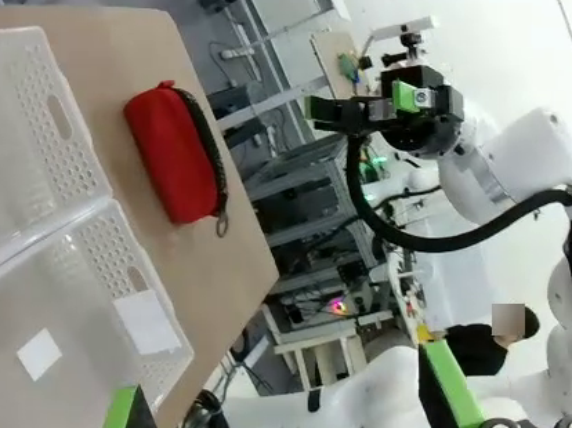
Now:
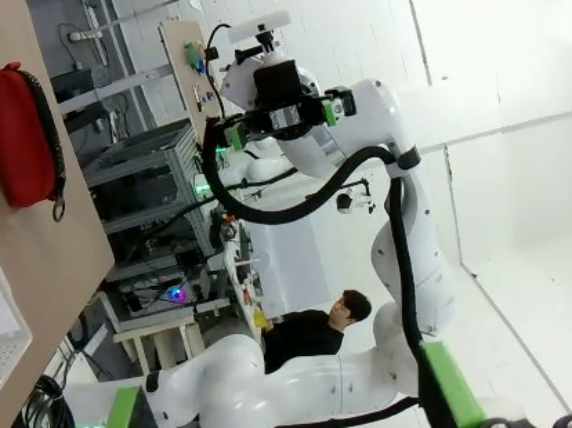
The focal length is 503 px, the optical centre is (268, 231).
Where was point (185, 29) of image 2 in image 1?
[337, 40]
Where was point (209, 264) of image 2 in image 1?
[371, 276]
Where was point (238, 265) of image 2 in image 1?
[401, 277]
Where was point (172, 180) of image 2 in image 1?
[332, 192]
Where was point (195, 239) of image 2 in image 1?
[357, 251]
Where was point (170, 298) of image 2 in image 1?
[332, 311]
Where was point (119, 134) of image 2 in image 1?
[278, 148]
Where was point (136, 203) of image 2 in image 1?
[297, 216]
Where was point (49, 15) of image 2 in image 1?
[198, 34]
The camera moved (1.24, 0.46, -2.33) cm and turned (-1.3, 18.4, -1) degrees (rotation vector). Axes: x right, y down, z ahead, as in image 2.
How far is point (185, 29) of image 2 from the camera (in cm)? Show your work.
Same point in image 1: (337, 40)
Lens distortion: too large to triangulate
Estimated depth ≈ 246.1 cm
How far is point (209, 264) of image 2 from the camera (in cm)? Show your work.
Same point in image 1: (371, 276)
Lens distortion: small
With the camera's turn undone = (371, 276) rotated by (1.3, -18.4, 1) degrees = (207, 264)
Disparity in x = 207 - 209 = -2 px, too small to triangulate
Estimated depth ≈ 281.9 cm
